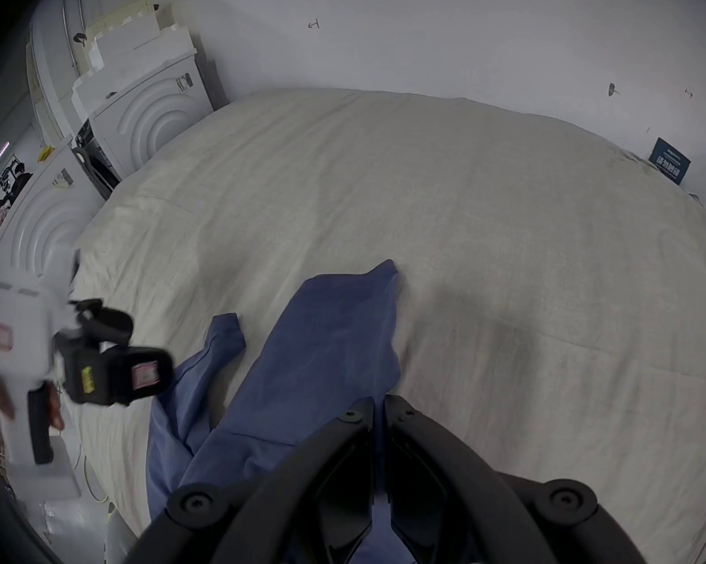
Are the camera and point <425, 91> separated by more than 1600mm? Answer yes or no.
no
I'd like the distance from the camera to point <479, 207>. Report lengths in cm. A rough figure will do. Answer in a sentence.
The camera sees point <479, 207> at a depth of 30cm.
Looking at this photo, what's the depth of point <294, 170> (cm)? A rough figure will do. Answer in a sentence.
The estimated depth of point <294, 170> from the camera is 41cm.
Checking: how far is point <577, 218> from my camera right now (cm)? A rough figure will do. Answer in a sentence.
The distance between the lens and point <577, 218> is 27cm.
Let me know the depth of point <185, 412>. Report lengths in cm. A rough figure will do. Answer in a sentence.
The camera sees point <185, 412> at a depth of 20cm.
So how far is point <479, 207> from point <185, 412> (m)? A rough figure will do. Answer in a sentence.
As the crow flies, point <479, 207> to point <185, 412> is 0.42m.
